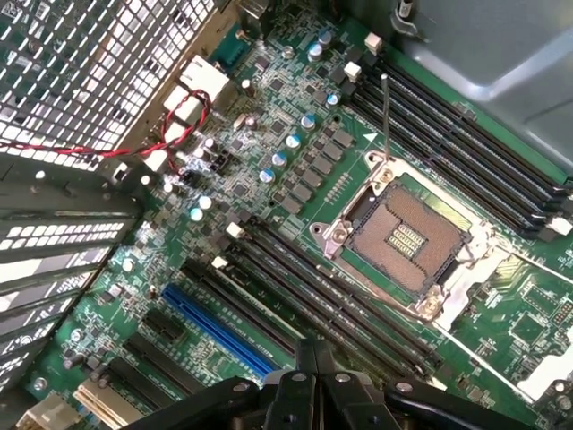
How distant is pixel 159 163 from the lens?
0.693 feet

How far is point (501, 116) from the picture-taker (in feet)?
0.681

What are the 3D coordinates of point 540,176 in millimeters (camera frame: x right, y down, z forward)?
(153, -26, 209)

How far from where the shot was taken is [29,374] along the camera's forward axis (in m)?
0.233

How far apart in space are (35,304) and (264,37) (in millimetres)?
203

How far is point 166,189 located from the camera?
214mm

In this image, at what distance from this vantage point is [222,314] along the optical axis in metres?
0.225

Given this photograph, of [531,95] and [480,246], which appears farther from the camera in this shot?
[480,246]

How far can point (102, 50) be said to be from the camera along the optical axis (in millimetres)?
141

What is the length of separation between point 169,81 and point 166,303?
135mm

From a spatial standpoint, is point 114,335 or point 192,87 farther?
point 114,335

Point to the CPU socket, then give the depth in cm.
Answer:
[407, 236], 21.8 cm

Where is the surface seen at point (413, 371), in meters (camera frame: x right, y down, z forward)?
(0.078, 0.093, 0.213)

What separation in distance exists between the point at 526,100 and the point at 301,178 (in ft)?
0.422

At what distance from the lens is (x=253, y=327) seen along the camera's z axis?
0.215 metres

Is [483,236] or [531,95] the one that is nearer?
[531,95]

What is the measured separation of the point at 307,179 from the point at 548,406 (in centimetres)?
20.1

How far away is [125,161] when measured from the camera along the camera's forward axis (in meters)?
0.207
